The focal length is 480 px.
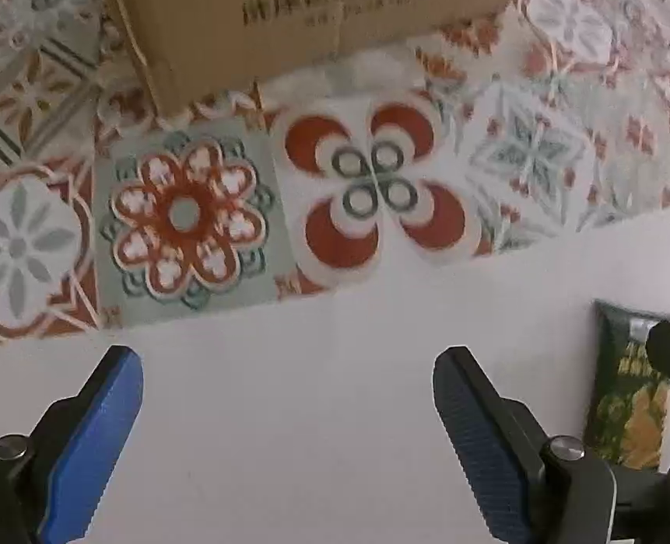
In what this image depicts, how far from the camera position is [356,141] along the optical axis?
229mm

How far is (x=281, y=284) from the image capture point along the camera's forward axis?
0.672 ft

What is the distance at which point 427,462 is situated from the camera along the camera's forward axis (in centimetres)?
18.7

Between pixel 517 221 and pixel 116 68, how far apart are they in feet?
0.763

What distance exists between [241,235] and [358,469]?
0.372ft

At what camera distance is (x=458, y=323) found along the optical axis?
0.205 meters

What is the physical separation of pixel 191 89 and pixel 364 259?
0.383 feet

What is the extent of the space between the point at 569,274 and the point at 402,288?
87 mm

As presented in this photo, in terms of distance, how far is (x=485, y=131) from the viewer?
23.7cm

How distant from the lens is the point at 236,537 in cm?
17.2

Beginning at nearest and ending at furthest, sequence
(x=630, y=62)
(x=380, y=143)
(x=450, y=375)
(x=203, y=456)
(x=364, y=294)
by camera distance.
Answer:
(x=450, y=375) < (x=203, y=456) < (x=364, y=294) < (x=380, y=143) < (x=630, y=62)

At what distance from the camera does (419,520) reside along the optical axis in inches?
7.06

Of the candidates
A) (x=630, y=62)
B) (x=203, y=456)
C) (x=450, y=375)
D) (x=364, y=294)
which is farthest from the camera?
(x=630, y=62)

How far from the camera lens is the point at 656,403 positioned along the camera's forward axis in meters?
0.187

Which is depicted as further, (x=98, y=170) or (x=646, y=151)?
(x=646, y=151)

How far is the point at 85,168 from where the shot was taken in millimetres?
215

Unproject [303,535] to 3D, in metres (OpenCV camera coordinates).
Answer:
(-0.011, 0.108, 0.174)

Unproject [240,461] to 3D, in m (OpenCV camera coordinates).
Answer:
(-0.037, 0.078, 0.182)

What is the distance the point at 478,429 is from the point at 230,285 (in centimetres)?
13.6

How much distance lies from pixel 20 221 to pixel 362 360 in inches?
7.09

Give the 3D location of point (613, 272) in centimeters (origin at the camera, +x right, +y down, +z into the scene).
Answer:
(14.5, 0.3, 21.9)

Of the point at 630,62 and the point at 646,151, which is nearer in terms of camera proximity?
the point at 646,151

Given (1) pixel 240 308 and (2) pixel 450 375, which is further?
(1) pixel 240 308
